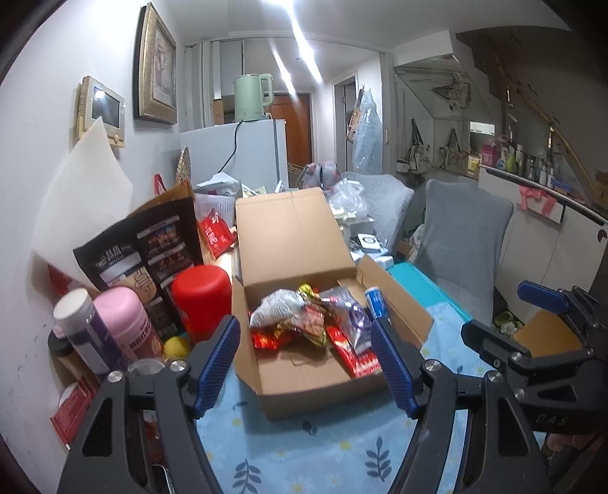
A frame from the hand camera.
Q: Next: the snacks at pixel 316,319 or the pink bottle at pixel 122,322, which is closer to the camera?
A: The pink bottle.
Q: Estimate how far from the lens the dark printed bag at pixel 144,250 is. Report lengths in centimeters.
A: 33.7 centimeters.
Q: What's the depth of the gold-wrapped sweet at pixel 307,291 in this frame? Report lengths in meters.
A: 0.436 meters.
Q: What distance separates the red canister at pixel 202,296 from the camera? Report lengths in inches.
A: 12.4 inches.
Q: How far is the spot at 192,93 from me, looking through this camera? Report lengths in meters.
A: 1.209 meters.
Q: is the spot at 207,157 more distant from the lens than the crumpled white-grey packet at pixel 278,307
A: Yes.
